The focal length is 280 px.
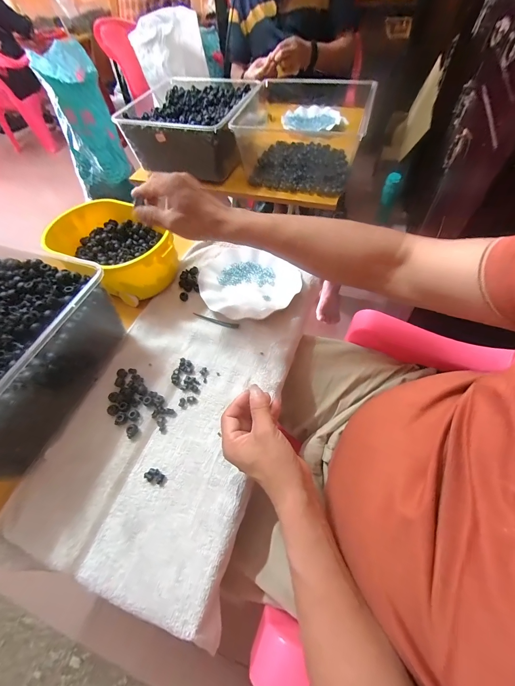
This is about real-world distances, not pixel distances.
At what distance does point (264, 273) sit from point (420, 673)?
0.53 metres

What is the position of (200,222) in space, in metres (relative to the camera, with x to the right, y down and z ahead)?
(-0.076, -0.160, 0.371)

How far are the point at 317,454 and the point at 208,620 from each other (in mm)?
226

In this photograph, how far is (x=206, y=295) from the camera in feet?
1.67

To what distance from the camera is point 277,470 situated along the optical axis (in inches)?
11.35

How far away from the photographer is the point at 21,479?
36.8 centimetres

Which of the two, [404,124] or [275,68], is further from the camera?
[404,124]

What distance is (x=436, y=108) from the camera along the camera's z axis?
3.306 ft

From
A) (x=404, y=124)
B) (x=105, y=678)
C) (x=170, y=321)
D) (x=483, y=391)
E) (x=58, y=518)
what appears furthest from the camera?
(x=404, y=124)

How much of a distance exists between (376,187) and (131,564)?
1.86 m

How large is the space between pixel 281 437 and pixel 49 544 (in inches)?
12.20

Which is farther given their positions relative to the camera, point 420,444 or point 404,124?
point 404,124

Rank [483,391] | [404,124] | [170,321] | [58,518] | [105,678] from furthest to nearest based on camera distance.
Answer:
[404,124] → [105,678] → [170,321] → [58,518] → [483,391]

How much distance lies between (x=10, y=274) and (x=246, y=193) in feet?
1.77

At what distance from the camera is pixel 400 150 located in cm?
127.7

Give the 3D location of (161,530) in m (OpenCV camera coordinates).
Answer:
(-0.115, 0.225, 0.335)

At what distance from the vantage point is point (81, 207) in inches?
21.02

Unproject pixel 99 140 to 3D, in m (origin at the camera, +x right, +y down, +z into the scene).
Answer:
(-0.692, -0.888, 1.225)

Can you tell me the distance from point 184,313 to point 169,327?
0.119ft

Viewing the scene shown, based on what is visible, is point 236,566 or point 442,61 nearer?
point 236,566

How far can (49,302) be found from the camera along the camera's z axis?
388mm

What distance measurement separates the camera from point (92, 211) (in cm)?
55.1

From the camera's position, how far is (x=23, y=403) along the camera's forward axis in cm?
34.2
